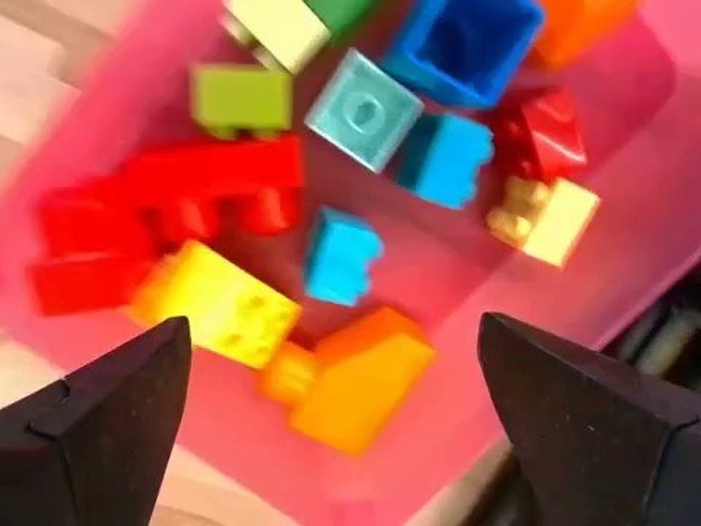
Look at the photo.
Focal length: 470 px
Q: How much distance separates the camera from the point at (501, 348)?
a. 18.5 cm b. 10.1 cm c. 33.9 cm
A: b.
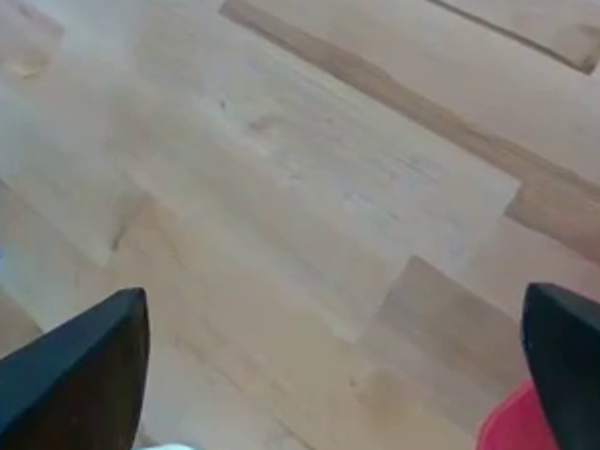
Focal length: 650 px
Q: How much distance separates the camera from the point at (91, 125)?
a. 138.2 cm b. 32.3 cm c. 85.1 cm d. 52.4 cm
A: b.
